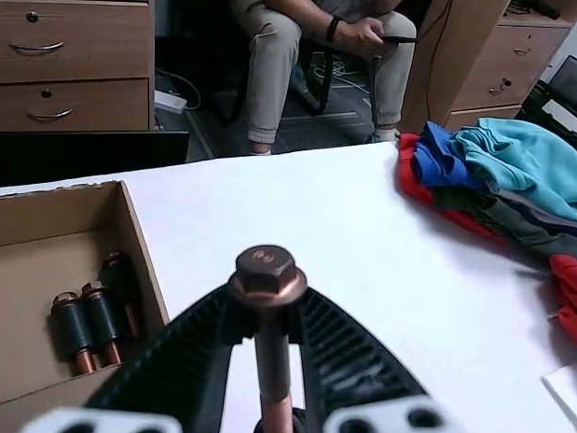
Input: How far is the spot at pixel (14, 415) located from the spot at pixel (447, 421) in inches? Just the number.
Output: 9.7
Input: How much distance separates the camera from the spot at pixel (281, 331) in inches? Just the number.
Output: 4.9
Input: Tell which is farther away: the spot at pixel (14, 415) or the spot at pixel (254, 266).
Output: spot at pixel (14, 415)
